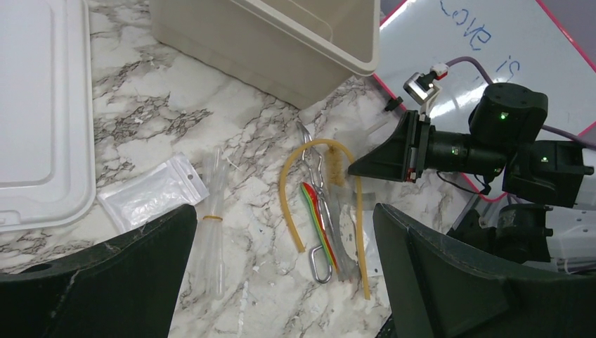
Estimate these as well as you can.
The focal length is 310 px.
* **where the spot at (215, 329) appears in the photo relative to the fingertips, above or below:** below
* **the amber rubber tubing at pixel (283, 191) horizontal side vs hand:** left
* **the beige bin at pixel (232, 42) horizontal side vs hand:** left
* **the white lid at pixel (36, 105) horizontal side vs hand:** left
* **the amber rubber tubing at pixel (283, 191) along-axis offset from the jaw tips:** 17 cm
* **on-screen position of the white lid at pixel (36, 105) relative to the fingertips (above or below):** above
